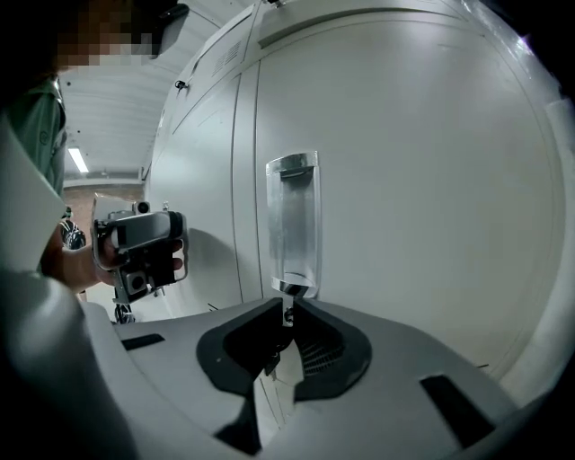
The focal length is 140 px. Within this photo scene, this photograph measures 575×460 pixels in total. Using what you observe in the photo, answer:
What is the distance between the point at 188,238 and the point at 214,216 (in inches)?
3.28

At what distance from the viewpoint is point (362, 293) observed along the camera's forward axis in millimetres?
73

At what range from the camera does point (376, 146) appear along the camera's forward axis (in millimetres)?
61

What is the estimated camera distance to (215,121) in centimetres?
11.9

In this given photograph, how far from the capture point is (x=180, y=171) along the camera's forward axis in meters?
0.175

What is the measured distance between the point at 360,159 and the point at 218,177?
0.124 meters

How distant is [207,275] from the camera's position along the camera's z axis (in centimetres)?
15.7

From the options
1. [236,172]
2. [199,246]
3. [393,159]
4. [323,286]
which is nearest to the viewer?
[393,159]

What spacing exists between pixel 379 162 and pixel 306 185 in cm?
4.6

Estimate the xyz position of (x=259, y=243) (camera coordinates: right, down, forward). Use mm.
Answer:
(-24, 9, 108)

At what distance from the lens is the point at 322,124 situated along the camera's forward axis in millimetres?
73

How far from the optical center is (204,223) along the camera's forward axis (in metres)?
0.143

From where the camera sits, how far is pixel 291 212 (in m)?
0.089

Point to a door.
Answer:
(405, 180)

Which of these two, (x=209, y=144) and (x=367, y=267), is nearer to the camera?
(x=367, y=267)

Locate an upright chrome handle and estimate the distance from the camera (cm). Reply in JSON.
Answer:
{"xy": [293, 225], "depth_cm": 8.9}

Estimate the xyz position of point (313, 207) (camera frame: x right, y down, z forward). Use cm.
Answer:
(1.8, -1.8, 9.8)

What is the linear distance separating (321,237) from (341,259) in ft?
0.083

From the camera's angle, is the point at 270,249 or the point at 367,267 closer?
the point at 367,267
